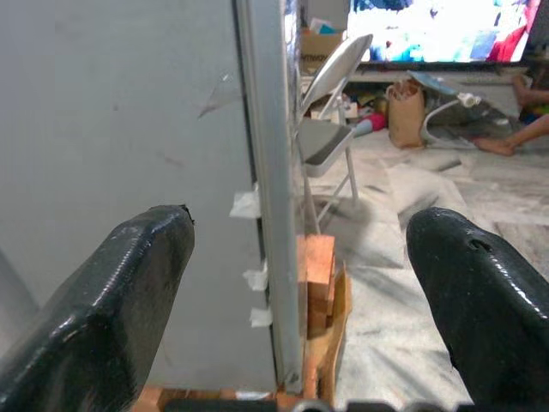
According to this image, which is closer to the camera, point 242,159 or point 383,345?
point 242,159

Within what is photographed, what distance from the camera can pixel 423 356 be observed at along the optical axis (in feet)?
3.02

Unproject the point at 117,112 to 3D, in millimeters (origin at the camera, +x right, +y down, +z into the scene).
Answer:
(-166, -98, 358)

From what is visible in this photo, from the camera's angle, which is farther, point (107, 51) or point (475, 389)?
point (107, 51)

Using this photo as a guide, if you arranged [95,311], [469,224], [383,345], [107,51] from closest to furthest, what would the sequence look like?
[95,311] < [469,224] < [107,51] < [383,345]

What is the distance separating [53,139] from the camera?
15.05 inches

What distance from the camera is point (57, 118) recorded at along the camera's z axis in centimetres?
36.7

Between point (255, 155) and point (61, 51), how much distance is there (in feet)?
0.69

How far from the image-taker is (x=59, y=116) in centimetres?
36.6

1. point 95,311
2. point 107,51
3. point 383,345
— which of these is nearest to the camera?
point 95,311

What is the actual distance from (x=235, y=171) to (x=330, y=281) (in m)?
0.64

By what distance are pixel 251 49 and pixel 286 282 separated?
301 millimetres

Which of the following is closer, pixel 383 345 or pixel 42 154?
pixel 42 154

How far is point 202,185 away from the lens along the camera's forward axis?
0.40 meters

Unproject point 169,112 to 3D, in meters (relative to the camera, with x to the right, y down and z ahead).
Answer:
(-0.110, -0.095, 0.353)

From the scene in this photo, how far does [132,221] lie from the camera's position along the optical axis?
0.276 feet

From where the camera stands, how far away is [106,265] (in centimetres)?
6.5

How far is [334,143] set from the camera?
1153mm

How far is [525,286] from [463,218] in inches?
1.13

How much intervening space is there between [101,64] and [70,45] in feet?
0.10

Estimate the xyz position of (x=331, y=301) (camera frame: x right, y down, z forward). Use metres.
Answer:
(0.147, 0.258, 0.941)

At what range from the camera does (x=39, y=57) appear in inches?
13.11
